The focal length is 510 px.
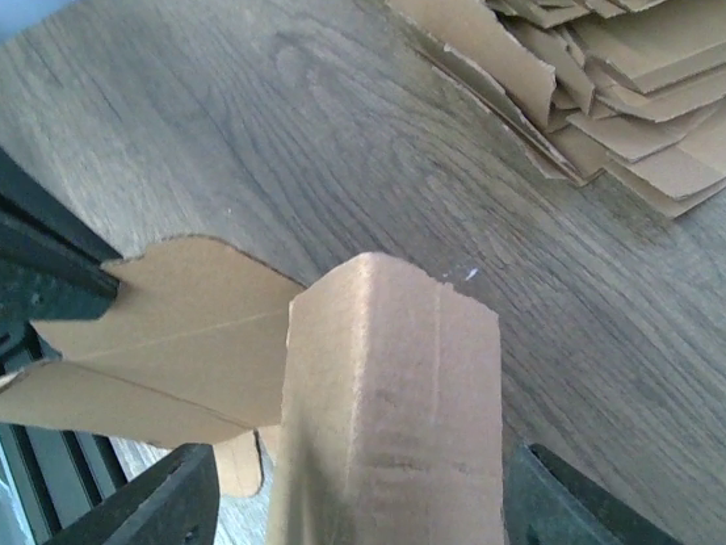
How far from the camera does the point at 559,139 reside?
1.228ft

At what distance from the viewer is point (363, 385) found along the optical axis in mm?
95

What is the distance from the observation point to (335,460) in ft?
0.309

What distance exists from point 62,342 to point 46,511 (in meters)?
0.237

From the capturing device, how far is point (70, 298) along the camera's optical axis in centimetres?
11.9

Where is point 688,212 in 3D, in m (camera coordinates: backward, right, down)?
(-0.346, 0.219, -0.040)

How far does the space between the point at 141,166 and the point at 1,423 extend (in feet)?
0.728

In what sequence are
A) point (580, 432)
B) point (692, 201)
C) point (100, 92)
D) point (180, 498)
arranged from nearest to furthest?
point (180, 498) < point (580, 432) < point (692, 201) < point (100, 92)

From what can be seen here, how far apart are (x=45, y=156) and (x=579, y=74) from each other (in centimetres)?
44.2

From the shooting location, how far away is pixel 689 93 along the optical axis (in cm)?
35.0

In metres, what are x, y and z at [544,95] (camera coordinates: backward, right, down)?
(-0.334, 0.117, -0.114)

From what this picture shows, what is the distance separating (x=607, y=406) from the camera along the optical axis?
30.1 cm

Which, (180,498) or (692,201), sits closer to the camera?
(180,498)

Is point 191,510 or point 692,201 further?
point 692,201

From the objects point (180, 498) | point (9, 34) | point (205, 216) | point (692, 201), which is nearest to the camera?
point (180, 498)

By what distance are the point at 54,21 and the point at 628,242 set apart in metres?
0.587

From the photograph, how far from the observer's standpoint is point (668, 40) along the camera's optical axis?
374 millimetres

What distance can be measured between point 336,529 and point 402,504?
1.4cm

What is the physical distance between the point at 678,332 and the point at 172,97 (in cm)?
43.8

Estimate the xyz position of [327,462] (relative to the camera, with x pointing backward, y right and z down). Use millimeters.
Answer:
(-96, -7, 36)

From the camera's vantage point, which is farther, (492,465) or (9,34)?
(9,34)

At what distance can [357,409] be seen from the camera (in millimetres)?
94

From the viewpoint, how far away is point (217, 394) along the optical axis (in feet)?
0.774
